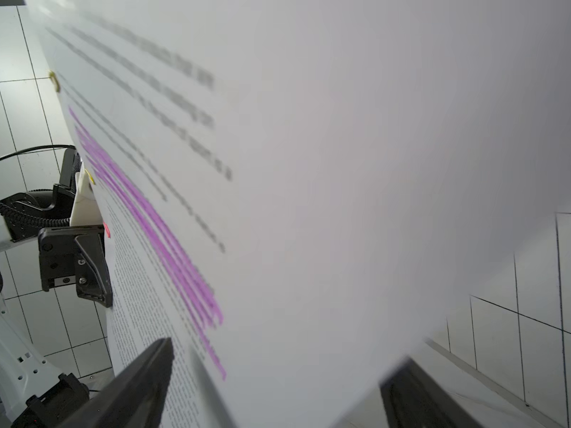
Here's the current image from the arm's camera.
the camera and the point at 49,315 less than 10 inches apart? No
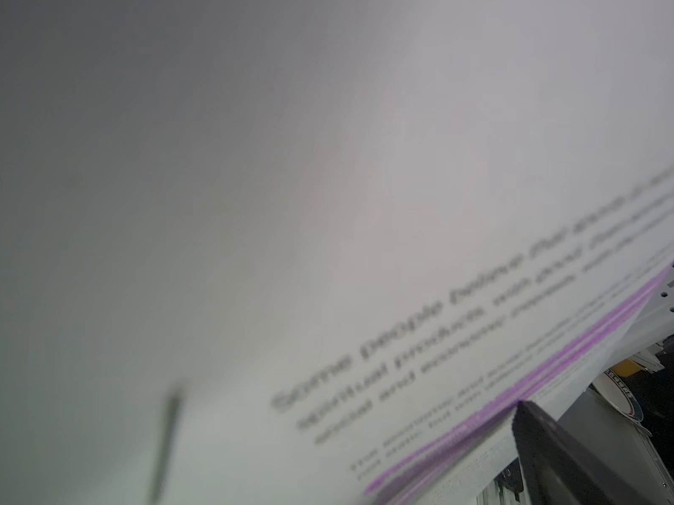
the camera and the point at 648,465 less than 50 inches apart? Yes
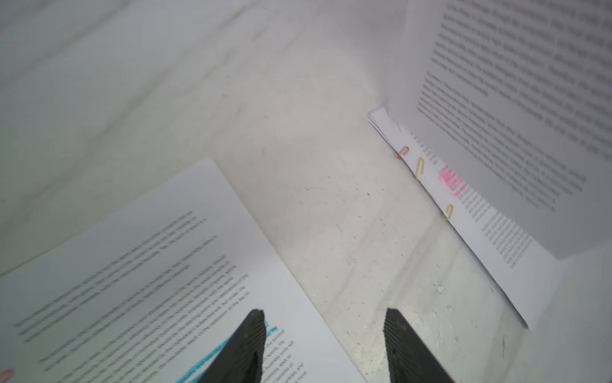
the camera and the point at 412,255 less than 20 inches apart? Yes
